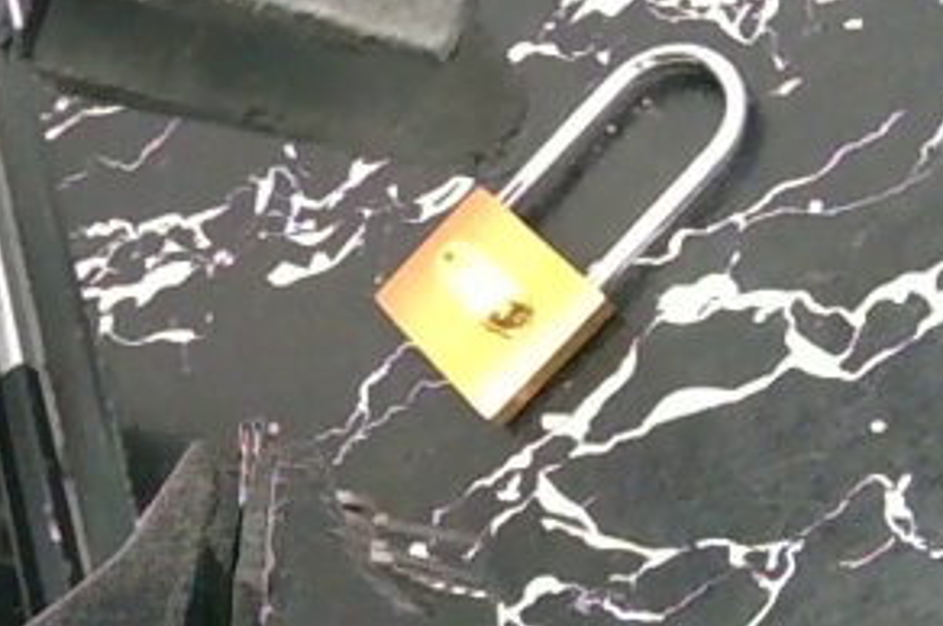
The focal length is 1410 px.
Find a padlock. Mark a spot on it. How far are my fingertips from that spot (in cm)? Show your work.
Where the fingertips would meet: at (247, 474), depth ≈ 14.9 cm
Padlock: at (495, 308), depth ≈ 38.1 cm
Forward = object depth - fingertip depth = 38.1 - 14.9 = 23.2 cm
Right of the fingertips ≈ 5.5 cm
Down from the fingertips ≈ -1.8 cm
Distance = sqrt(forward^2 + right^2 + down^2) = sqrt(23.2^2 + 5.5^2 + (-1.8)^2) = 23.9 cm
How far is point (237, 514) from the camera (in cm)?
11.7
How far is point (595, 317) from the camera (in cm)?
37.1
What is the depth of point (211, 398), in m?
0.444
